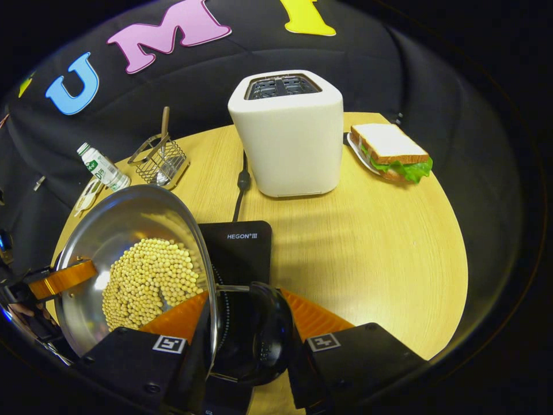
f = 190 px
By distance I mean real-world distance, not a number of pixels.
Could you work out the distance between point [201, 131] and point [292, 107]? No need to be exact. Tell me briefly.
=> The distance separating point [201, 131] and point [292, 107] is roughly 597 mm.
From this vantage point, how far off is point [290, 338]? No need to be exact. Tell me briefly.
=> The z-distance from the camera to point [290, 338] is 71 mm.
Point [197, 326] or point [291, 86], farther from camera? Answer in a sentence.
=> Of point [197, 326] and point [291, 86], the camera is farther from point [291, 86].
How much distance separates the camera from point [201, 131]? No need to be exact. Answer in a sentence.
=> The estimated depth of point [201, 131] from the camera is 615 mm.
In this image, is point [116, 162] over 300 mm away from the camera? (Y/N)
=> Y
